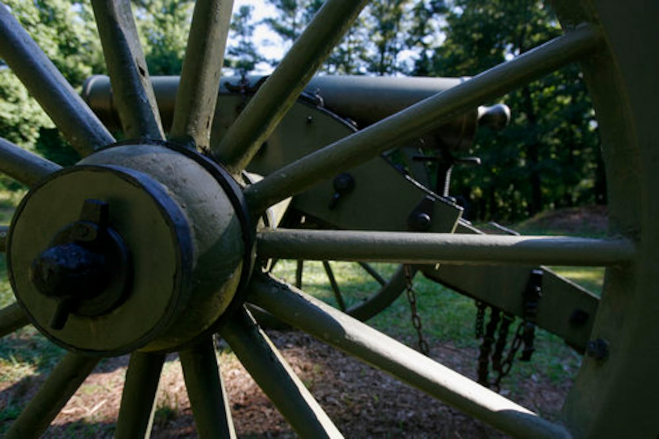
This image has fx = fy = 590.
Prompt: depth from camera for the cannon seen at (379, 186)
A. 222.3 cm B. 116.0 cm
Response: A

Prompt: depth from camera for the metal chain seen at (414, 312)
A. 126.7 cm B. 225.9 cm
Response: B

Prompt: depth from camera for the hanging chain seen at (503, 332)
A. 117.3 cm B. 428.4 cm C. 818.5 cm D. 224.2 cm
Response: D

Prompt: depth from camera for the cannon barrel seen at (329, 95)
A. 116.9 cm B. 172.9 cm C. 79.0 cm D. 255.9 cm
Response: D

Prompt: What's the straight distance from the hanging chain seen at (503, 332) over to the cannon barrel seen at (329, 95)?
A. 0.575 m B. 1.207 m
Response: B

